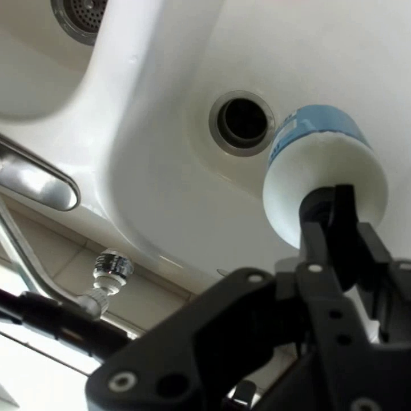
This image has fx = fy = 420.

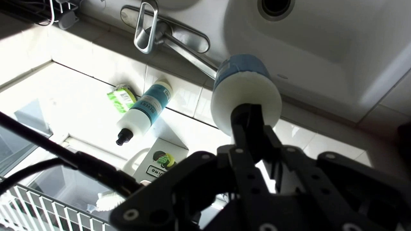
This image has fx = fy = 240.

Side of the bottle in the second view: left.
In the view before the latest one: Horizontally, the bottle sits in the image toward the right.
